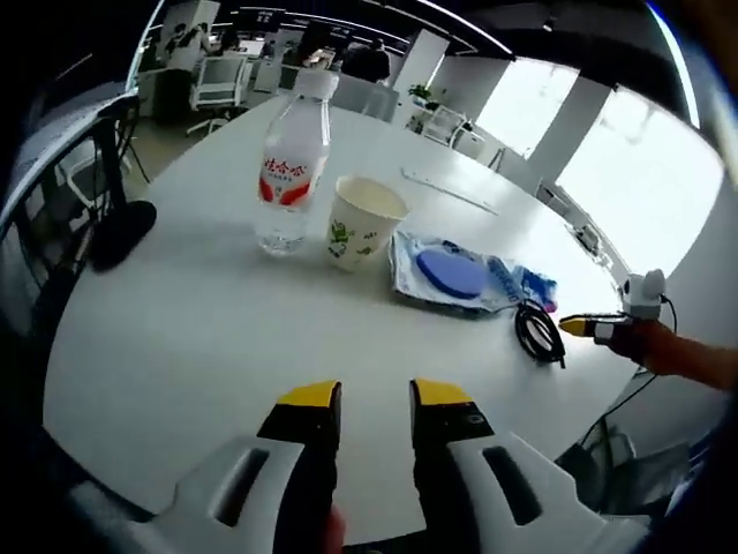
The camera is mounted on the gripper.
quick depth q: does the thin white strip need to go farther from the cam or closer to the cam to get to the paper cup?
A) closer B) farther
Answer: A)
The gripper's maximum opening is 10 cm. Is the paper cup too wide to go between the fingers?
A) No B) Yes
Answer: A)
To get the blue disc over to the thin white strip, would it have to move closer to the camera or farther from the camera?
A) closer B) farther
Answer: B)
